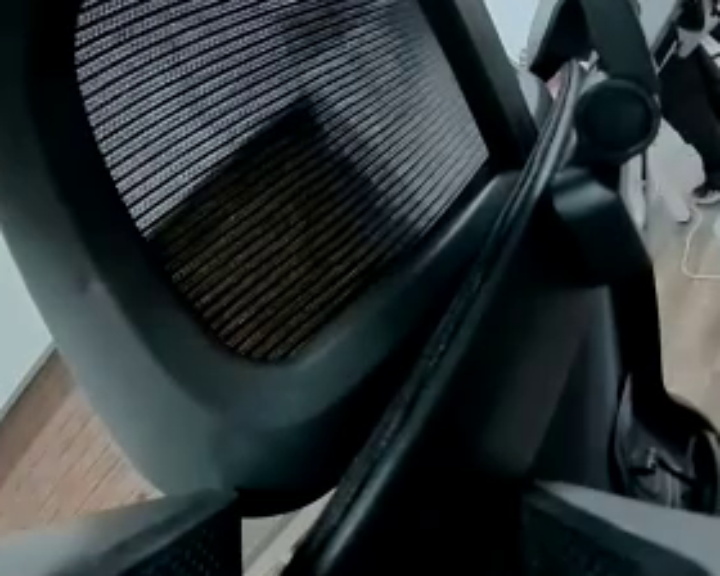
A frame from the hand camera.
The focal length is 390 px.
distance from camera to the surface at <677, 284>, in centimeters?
The surface at <677, 284> sits about 114.5 centimeters away.
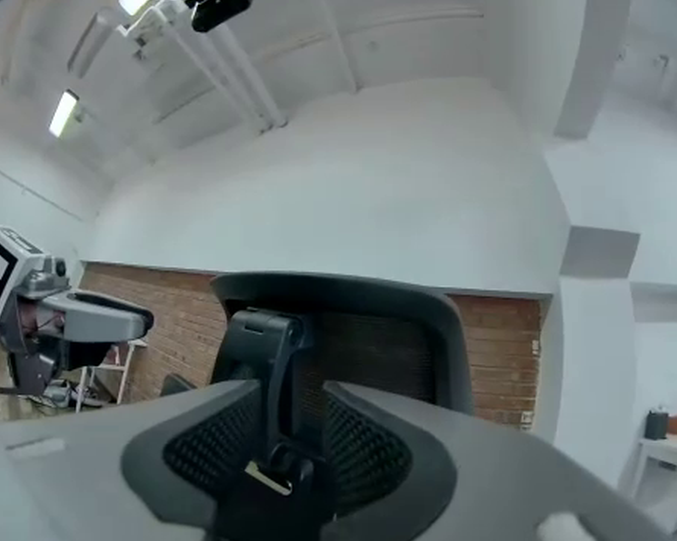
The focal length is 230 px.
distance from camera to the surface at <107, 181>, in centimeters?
The surface at <107, 181> sits about 245.5 centimeters away.
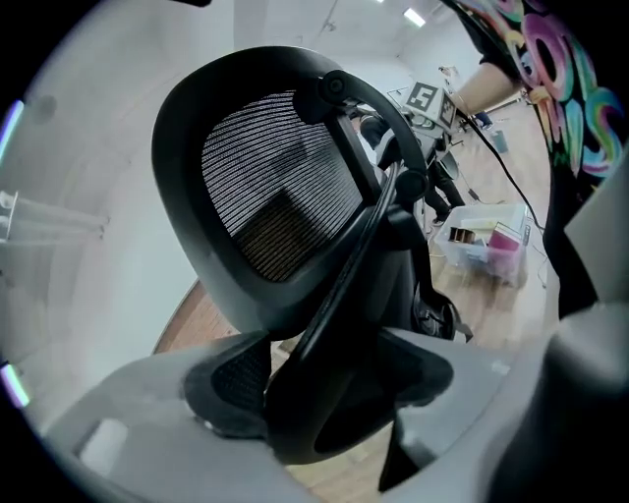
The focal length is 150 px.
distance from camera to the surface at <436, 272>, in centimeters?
The surface at <436, 272> sits about 101.8 centimeters away.
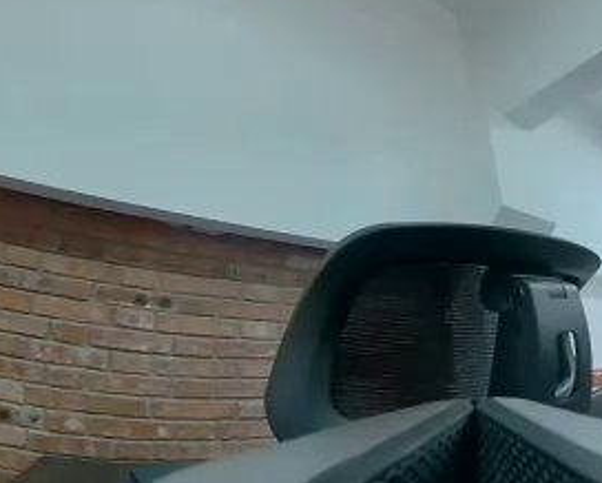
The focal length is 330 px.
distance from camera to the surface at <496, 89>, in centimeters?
The surface at <496, 89> sits about 126.1 centimeters away.
